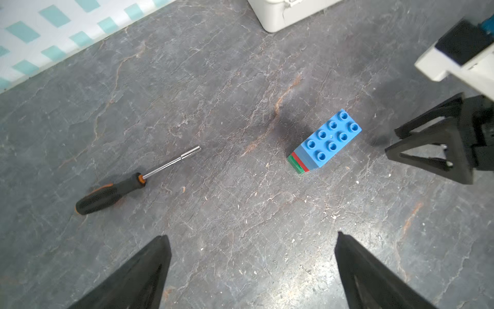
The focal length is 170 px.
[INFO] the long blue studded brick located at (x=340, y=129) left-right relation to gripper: Right
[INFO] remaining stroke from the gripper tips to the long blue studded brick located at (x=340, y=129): 0.117 m
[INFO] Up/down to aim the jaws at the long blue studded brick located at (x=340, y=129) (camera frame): Up
